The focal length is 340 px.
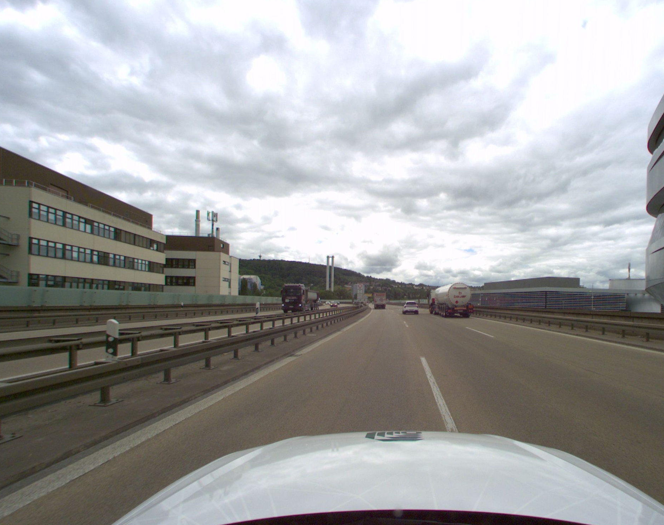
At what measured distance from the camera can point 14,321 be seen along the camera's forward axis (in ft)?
62.9

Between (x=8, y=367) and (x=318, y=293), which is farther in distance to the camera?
(x=318, y=293)

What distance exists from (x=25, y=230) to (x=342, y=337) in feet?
159

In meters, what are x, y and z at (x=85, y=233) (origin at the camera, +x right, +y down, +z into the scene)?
(-34.05, -3.59, 56.38)

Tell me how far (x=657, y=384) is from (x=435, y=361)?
14.8ft

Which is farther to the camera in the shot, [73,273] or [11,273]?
[73,273]

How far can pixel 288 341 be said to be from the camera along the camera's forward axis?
1306cm

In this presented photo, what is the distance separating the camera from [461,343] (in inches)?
465

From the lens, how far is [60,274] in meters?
51.5

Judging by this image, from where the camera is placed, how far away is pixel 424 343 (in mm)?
12081

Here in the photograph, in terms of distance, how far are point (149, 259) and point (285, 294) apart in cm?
4015

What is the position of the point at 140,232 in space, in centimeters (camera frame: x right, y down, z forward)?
(-3346, -484, 6980)

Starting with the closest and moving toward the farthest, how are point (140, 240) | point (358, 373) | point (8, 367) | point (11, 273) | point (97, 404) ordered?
1. point (97, 404)
2. point (358, 373)
3. point (8, 367)
4. point (11, 273)
5. point (140, 240)

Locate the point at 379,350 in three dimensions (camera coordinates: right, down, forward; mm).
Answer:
(1587, 2776, 10752)

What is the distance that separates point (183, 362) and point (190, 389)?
599 millimetres

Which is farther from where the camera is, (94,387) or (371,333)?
(371,333)

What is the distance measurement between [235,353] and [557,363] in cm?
842

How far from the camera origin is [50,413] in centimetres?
494

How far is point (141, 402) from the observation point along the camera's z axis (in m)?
5.35

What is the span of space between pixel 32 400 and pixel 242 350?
650cm

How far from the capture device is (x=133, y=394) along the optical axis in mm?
5804

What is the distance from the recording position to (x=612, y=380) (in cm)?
556

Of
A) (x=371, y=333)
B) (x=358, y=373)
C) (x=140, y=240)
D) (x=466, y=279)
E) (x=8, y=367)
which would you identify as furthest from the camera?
(x=140, y=240)
